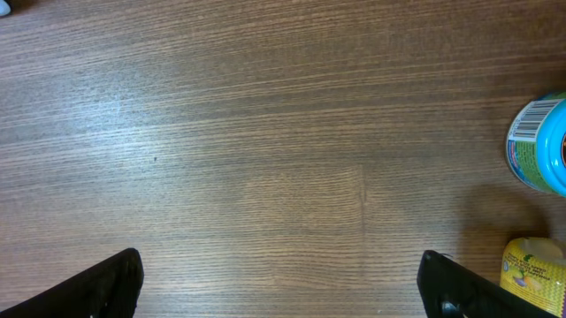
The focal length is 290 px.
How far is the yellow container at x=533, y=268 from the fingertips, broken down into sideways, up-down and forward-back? Right: 0.158 m, down: 0.065 m, forward: 0.062 m
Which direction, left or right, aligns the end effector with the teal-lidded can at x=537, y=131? Right
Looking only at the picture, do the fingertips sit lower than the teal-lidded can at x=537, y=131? Yes
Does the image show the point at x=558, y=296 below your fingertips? Yes
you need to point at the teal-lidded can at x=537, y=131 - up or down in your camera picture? Up
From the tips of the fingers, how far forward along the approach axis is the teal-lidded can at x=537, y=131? 0.099 m
